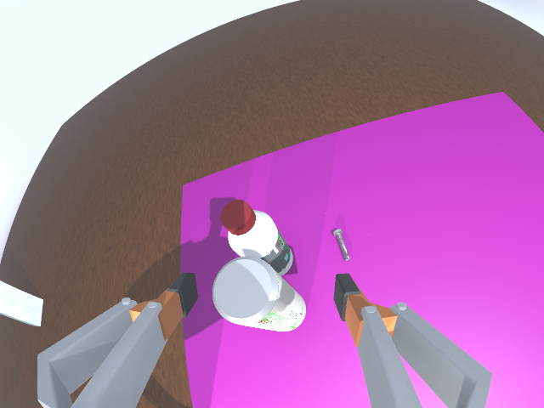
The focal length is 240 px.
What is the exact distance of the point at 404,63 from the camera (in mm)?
1429

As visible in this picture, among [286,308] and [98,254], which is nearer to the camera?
[286,308]

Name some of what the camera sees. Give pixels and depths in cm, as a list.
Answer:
- can [257,296]: 16.2 cm
- bottle [256,235]: 22.3 cm
- bolt [342,243]: 29.3 cm

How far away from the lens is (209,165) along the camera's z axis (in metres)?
1.376

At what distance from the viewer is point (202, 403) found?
23.2 cm

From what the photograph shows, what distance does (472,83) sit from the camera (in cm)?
115.2

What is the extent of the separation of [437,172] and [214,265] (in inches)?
14.14

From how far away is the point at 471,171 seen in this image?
0.946 feet

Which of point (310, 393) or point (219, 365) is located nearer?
point (310, 393)

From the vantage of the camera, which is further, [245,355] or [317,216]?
[317,216]

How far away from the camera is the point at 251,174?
407 mm

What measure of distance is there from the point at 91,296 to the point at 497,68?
342.4cm

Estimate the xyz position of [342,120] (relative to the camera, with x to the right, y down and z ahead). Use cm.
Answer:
(39.0, -46.6, 126.6)

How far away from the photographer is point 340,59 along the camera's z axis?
5.391 feet

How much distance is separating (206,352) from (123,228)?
4.464 feet

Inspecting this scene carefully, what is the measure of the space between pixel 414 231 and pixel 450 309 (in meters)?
0.112

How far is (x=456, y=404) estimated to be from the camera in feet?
0.141

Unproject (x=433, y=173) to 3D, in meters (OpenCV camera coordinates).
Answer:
(0.243, -0.045, 0.308)
